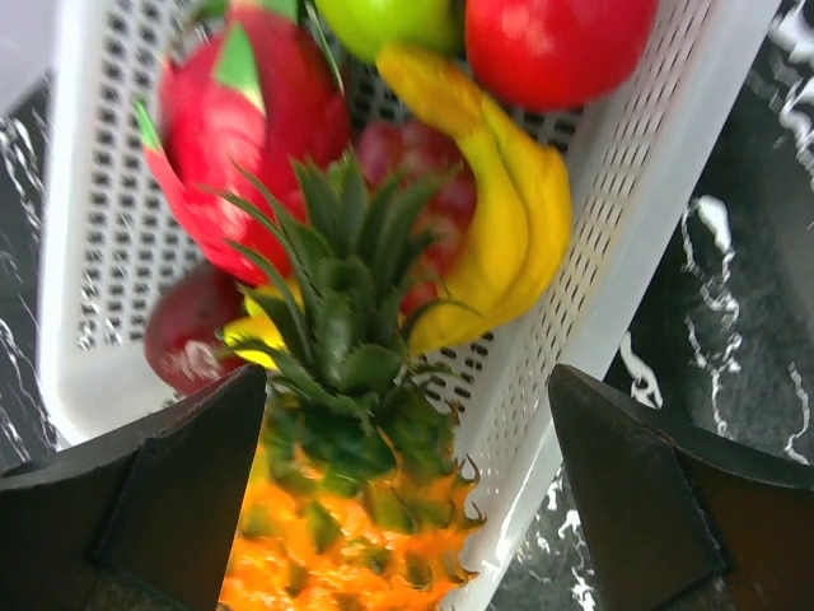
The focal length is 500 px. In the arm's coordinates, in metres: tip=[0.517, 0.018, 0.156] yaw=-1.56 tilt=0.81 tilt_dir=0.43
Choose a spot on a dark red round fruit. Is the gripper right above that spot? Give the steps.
Dark red round fruit: pixel (187, 318)
Spot straight below the gripper: (472, 333)
Offset right in the picture ≈ -0.159 m
Offset up in the picture ≈ -0.002 m
Picture right, in the arm's axes = (cos(yaw), sin(yaw)) = (cos(-1.56), sin(-1.56)) = (0.011, -1.000)
Picture up, in the arm's axes = (-sin(yaw), cos(yaw)) = (1.000, 0.011)
Move = offset right · picture right + offset up · picture up = -0.159 · (0.011, -1.000) + (-0.002) · (1.000, 0.011) = (-0.004, 0.159) m
Target = tip + move = (0.517, 0.018) + (-0.004, 0.159) = (0.513, 0.177) m
Distance to move = √((-0.004)² + 0.159²) = 0.159 m
Lined up (within 0.02 m)? 0.159 ≥ 0.02, so no
